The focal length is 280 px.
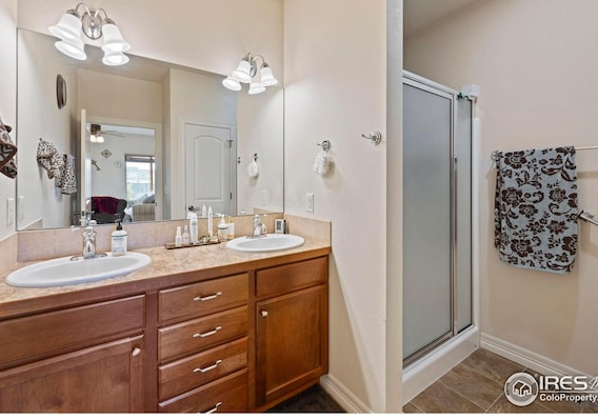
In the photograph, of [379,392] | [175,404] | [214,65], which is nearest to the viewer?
[175,404]

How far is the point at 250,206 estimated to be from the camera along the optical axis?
205 centimetres

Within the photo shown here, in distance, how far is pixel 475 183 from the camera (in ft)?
7.06

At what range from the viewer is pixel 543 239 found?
1808 millimetres

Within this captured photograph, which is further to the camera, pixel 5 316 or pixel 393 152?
pixel 393 152

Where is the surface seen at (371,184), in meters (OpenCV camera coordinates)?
(0.37, -0.13, 1.44)

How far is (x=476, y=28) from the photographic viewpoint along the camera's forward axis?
211 centimetres

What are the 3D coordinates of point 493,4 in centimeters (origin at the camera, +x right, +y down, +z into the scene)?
(142, -150, 201)

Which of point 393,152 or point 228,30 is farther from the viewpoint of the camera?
point 228,30

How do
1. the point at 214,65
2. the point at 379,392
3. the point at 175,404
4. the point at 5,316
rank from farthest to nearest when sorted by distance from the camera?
the point at 214,65
the point at 379,392
the point at 175,404
the point at 5,316

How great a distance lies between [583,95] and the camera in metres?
1.66

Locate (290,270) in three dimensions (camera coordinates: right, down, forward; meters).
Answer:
(-0.05, 0.32, 1.52)

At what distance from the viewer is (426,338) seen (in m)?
1.89

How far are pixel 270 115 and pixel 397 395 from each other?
1.92 meters

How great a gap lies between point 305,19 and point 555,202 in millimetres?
1988

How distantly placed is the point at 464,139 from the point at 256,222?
5.43ft

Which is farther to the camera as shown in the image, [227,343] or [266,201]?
[266,201]

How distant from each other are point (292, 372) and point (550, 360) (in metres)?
1.68

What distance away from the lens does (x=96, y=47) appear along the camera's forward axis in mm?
1481

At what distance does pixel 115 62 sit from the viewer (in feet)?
4.94

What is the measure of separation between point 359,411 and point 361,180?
4.04ft

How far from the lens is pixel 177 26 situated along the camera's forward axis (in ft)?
5.56

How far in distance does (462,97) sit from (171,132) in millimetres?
2069
